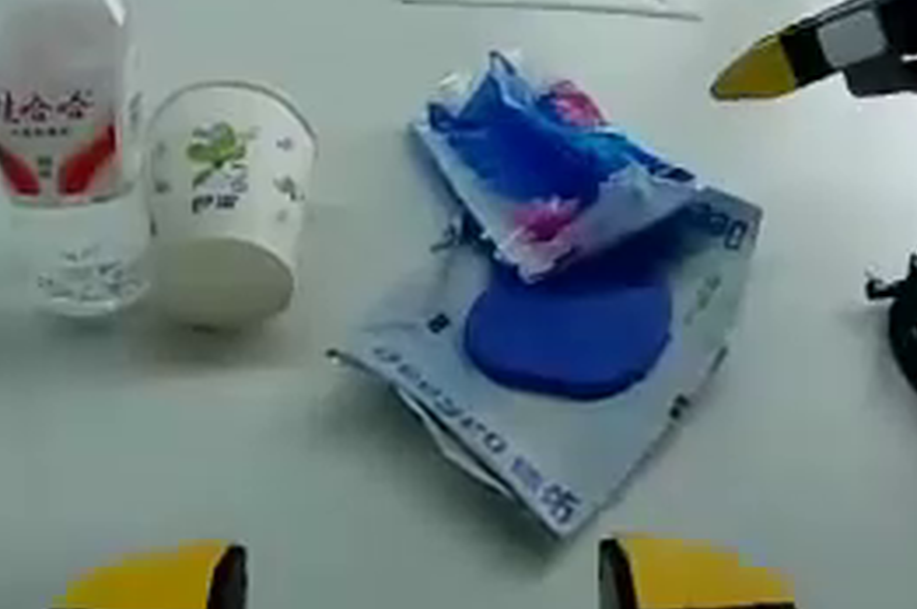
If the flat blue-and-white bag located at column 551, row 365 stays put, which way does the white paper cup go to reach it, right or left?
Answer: right
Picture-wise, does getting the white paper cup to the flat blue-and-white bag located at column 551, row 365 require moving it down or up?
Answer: down
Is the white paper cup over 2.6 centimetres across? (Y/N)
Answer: Y.
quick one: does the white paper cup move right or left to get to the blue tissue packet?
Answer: right
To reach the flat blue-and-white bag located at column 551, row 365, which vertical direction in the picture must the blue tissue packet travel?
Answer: down
